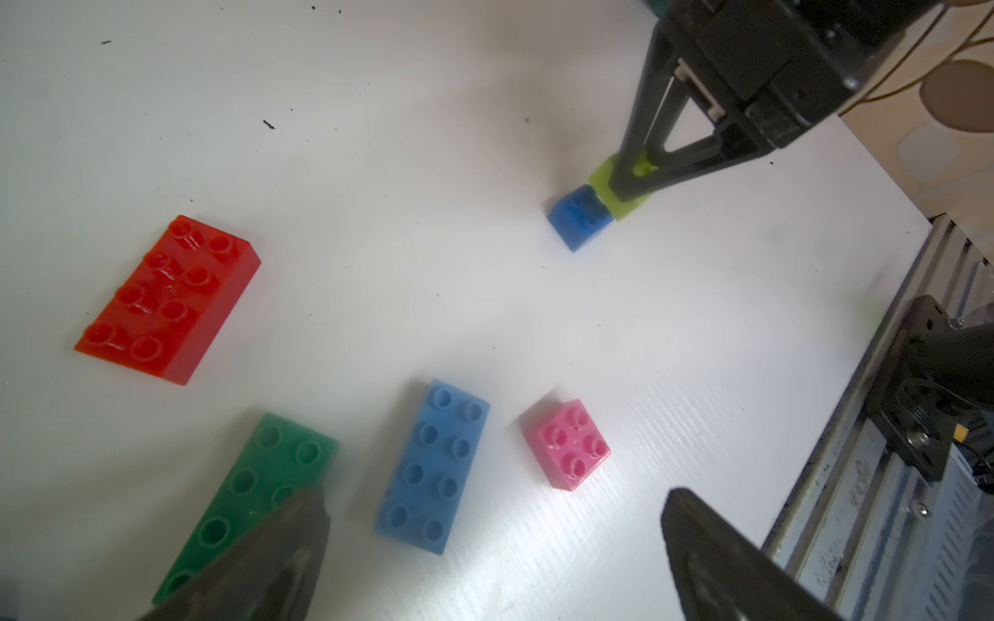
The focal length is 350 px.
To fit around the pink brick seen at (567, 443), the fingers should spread 4 centimeters.
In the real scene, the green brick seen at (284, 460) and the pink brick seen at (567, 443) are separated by 13 centimeters, point to point.
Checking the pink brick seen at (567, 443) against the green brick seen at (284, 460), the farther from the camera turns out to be the pink brick.
